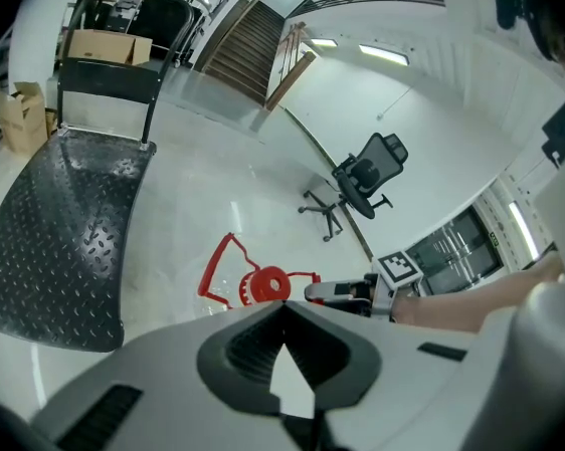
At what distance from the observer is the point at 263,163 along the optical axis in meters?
1.340

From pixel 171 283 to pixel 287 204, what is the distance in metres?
1.123

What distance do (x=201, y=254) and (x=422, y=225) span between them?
2417 millimetres

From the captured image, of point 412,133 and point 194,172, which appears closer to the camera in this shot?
point 194,172

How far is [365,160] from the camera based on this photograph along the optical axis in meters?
1.404

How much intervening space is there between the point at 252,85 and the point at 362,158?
96.19 inches

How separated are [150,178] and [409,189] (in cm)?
276.0

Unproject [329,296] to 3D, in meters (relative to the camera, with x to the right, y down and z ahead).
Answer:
(0.075, 0.116, 0.226)

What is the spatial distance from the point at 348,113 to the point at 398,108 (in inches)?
40.23

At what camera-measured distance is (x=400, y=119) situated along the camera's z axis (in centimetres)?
179.3

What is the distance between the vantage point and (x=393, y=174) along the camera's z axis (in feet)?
4.537

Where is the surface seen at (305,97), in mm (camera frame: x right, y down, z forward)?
(624, -3580, 3477)

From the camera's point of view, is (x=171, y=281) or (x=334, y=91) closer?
(x=171, y=281)

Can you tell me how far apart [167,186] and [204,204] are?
0.810ft

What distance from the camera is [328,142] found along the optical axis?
113.10 inches

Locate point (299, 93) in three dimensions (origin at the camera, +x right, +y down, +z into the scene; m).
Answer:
(0.487, -3.955, 3.684)

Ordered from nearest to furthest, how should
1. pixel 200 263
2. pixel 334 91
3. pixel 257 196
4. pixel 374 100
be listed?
pixel 200 263, pixel 257 196, pixel 374 100, pixel 334 91

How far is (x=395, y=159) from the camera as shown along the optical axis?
131.2cm

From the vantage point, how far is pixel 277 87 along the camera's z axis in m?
2.123

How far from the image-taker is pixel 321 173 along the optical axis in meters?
1.715

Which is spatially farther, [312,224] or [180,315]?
[312,224]

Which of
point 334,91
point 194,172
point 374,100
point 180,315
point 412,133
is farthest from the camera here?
point 334,91

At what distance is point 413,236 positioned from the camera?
164.7cm
